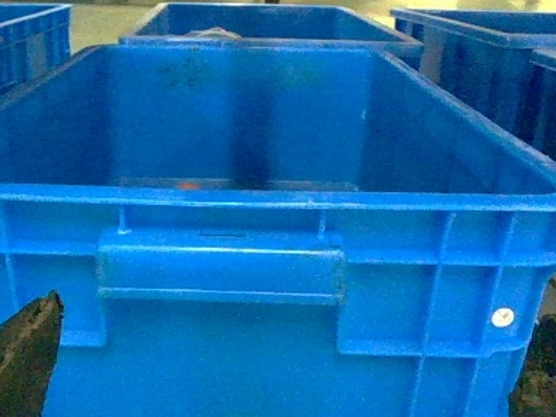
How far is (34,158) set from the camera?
417 millimetres

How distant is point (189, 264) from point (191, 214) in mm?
21

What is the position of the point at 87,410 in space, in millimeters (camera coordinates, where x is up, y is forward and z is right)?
(-102, 284, -96)

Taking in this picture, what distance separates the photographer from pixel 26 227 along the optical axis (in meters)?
0.237

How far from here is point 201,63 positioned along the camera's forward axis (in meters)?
0.617

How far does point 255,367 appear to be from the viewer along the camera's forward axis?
277 millimetres

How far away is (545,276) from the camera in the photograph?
0.882ft

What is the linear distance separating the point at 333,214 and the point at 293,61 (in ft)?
1.361

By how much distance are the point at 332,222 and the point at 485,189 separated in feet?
0.468

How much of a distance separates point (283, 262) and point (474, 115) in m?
0.204

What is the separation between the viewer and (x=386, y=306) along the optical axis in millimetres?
267

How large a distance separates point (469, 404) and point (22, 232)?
0.227m

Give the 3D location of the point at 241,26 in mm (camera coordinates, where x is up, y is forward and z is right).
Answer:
(333, 1030, -68)

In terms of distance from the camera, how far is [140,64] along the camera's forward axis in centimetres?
61.3

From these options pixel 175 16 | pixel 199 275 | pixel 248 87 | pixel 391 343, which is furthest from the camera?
pixel 175 16

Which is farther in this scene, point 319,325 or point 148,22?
point 148,22

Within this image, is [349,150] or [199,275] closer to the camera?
[199,275]

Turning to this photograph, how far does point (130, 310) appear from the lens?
258 millimetres

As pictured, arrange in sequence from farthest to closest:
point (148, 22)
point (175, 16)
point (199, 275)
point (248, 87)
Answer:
point (175, 16) > point (148, 22) > point (248, 87) > point (199, 275)

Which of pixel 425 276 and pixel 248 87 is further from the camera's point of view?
pixel 248 87

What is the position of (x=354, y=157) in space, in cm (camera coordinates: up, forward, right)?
(5.9, 66.5, 8.7)

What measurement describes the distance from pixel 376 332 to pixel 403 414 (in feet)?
0.182

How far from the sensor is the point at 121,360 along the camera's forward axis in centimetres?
27.1
